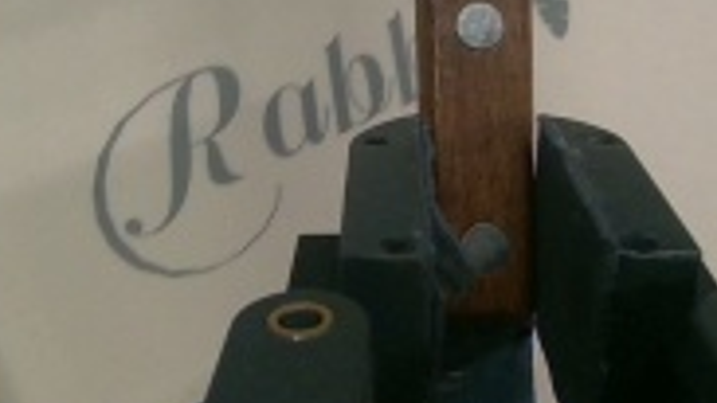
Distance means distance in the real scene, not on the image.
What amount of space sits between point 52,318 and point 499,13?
0.078m

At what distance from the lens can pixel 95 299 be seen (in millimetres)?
129

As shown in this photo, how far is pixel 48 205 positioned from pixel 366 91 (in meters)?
0.056

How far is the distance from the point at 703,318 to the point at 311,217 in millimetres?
78

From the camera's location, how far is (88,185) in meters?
0.134

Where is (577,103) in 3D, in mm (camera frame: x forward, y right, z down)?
(161, 42, -19)

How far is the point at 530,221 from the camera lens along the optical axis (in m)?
0.097

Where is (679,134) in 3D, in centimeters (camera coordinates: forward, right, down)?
(16.4, 6.3, -1.3)

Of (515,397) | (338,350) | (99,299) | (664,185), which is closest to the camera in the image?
(338,350)

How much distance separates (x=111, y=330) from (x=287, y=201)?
3.4 cm

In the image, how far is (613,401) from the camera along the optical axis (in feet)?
0.256

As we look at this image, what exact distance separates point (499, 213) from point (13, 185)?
3.02 inches

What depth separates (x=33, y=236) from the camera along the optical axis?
12.9 cm

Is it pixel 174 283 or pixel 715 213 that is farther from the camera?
pixel 715 213

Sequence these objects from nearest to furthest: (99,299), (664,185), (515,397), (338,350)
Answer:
(338,350), (515,397), (99,299), (664,185)

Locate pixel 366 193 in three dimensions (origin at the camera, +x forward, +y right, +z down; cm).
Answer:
(8.7, 0.1, -0.1)

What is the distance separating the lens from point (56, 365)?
0.124 meters

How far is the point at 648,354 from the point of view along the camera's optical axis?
76 mm

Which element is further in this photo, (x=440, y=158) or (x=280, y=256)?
(x=280, y=256)

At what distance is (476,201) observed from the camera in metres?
0.096

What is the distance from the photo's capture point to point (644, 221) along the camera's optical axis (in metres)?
0.079

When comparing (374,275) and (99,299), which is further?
(99,299)
